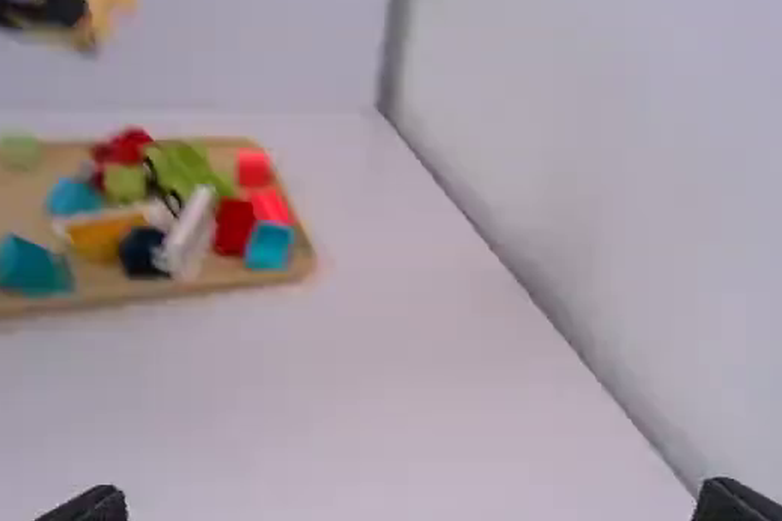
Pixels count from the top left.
Q1. How big is the gap between the gripper tips and the block near (24,268) (millimetres)? Format: JSON
A1. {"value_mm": 450}

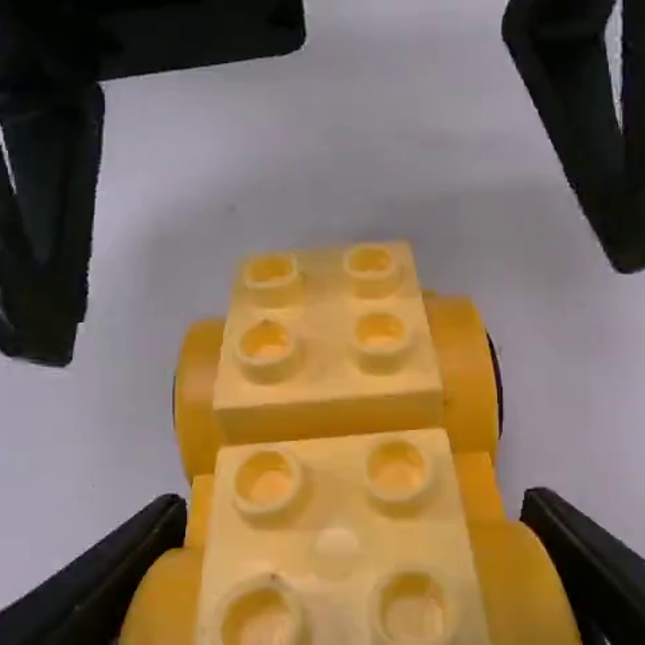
Q2. How big is the gap between the gripper tips and the block near (339,536) (millimetres)? Format: JSON
A2. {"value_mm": 30}

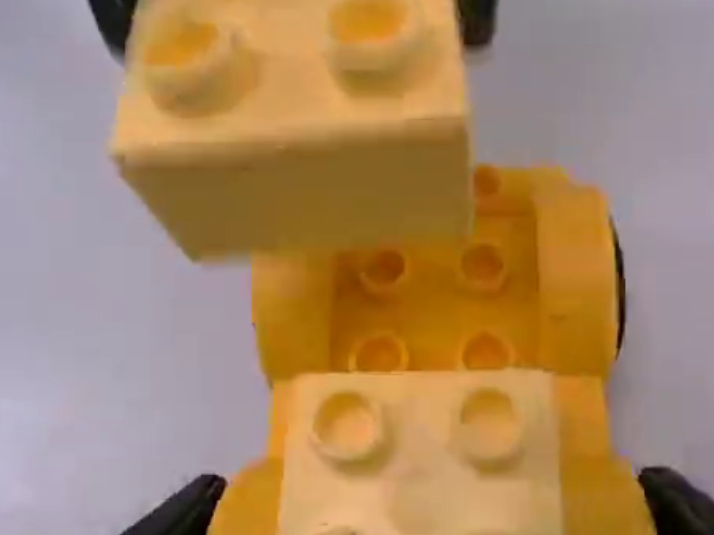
Q3. How big is the gap between the gripper tips and the block near (293,106) (millimetres)? Format: JSON
A3. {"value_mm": 66}

